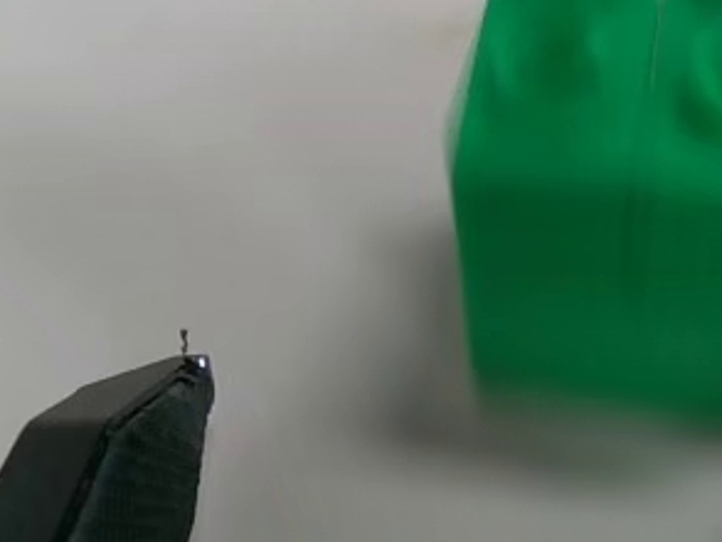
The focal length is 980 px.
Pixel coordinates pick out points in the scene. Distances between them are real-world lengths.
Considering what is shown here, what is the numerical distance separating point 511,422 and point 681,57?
41mm

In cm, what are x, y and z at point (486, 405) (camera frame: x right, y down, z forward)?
(1.4, 1.5, 10.3)

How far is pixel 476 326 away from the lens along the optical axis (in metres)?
0.096

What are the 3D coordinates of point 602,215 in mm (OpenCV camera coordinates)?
(20, -5, 81)

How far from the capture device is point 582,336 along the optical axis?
9.3 centimetres

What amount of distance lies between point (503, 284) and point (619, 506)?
0.026m

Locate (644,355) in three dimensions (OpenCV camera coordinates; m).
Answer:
(0.027, 0.008, 0.093)

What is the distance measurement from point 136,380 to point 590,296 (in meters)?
0.043

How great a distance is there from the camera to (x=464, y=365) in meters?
0.106

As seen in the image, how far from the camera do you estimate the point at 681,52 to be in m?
0.085

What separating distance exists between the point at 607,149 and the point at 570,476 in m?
0.036

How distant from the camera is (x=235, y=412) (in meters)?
0.106

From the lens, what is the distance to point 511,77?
86mm

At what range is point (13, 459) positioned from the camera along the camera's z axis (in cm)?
7.3

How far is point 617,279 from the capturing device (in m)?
0.086

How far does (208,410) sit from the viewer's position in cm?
10.3

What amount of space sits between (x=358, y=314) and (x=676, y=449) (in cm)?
3.8
